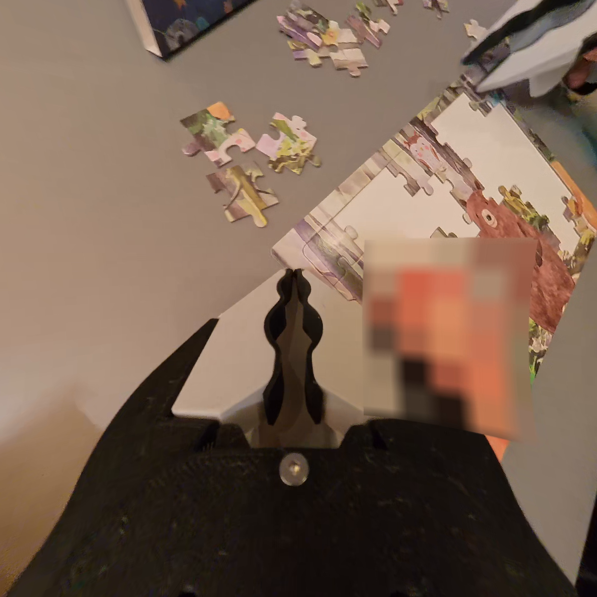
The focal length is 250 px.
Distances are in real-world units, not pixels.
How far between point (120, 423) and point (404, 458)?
2.63 inches

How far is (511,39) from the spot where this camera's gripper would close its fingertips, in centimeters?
31.7

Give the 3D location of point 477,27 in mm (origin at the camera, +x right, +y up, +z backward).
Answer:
(184, 279, -258)

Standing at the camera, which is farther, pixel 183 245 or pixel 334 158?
pixel 334 158

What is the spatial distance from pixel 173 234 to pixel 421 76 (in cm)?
25.3

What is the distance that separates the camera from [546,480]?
7.43 inches

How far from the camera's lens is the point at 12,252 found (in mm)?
115

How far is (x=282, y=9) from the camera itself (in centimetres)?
18.6

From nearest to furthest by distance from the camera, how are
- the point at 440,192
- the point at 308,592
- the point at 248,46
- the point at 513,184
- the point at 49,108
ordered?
the point at 308,592, the point at 49,108, the point at 248,46, the point at 440,192, the point at 513,184

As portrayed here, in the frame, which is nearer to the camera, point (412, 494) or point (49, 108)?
point (412, 494)

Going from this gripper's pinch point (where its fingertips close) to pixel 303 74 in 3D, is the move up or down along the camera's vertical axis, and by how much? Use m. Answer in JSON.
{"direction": "up", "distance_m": 0.149}

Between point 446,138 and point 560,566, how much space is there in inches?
13.36

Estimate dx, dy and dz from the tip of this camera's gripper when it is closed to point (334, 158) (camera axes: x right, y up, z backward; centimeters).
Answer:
(2.5, 8.6, -2.6)

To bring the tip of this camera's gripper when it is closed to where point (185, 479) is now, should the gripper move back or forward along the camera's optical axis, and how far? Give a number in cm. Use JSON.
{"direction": "back", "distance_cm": 10.4}

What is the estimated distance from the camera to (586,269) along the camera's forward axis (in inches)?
9.76

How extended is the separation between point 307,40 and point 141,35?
11.4 cm

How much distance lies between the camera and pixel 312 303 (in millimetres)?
105

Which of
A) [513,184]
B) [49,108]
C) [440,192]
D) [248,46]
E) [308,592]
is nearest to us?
[308,592]

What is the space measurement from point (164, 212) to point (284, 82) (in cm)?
12.8

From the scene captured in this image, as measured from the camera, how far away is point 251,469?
5.0cm

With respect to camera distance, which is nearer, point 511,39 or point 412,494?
point 412,494

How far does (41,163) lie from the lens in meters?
0.124

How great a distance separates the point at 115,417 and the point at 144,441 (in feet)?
0.042

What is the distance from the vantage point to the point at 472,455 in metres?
0.056

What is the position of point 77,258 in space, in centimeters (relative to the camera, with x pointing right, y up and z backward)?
(-10.8, 2.0, -12.2)

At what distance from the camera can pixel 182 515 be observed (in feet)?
0.144

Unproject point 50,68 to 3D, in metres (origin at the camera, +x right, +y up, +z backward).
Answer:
(-0.131, 0.121, -0.132)
